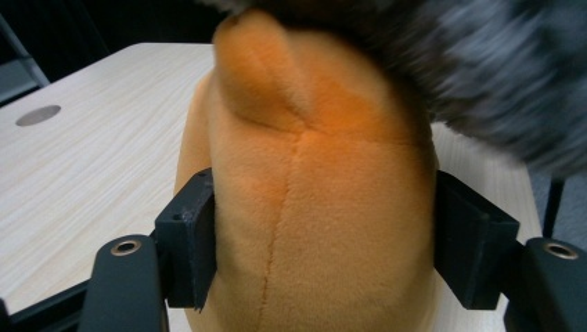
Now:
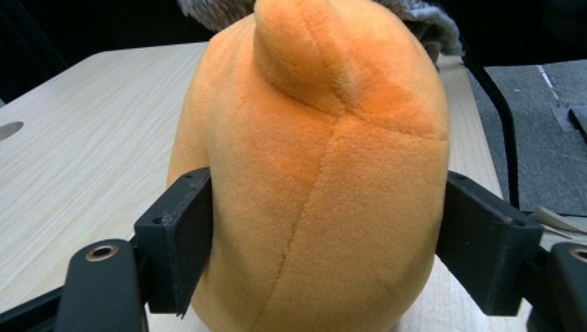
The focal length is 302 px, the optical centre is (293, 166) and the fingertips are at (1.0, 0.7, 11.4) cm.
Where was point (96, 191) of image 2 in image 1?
[122, 189]
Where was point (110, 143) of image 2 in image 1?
[141, 139]
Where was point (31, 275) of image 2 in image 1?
[50, 271]
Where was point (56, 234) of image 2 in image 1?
[79, 230]
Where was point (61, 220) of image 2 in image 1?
[86, 216]
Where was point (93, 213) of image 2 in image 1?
[117, 213]
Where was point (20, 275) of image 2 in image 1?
[39, 270]
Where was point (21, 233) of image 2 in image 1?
[46, 223]
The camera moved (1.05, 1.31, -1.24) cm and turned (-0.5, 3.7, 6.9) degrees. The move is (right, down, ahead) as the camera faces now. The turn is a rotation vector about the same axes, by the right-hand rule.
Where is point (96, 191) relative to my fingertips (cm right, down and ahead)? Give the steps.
Same point in image 1: (122, 189)
Lens distortion: small
Without the rotation = (122, 189) rotated by (0.5, -3.7, -6.9) degrees = (100, 210)
Disparity in y = 210 - 191 = 19 px
Pixels from centre = 210 - 166 = 44 px
Depth = (focal length * move down - pixels from centre * move ahead) / disparity = (302 * 1.31 - 44 * (-1.24)) / 19 = (395.62 - (-54.56)) / 19 = 450.18 / 19 = 23.7 cm
Right of the camera: about -15.7 cm
Down from the camera: about 2.0 cm
From the fingertips = (right, down, depth) - fingertips = (-15.7, 2.0, 23.7) - (1.0, 0.7, 11.4) = (-16.7, 1.3, 12.3) cm
Would closing now pinch that exact spot? no
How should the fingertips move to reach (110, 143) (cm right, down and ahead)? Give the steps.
Same point in image 1: (141, 139)
Lens distortion: small
Without the rotation = (141, 139) rotated by (0.5, -3.7, -6.9) degrees = (113, 156)
Disparity in y = 156 - 143 = 13 px
Pixels from centre = 156 - 166 = -10 px
Depth = (focal length * move down - pixels from centre * move ahead) / disparity = (302 * 1.31 - (-10) * (-1.24)) / 13 = (395.62 - 12.4) / 13 = 383.22 / 13 = 29.5 cm
Right of the camera: about -18.1 cm
Down from the camera: about -2.3 cm
From the fingertips = (right, down, depth) - fingertips = (-18.1, -2.3, 29.5) - (1.0, 0.7, 11.4) = (-19.1, -3.0, 18.1) cm
Would closing now pinch that exact spot? no
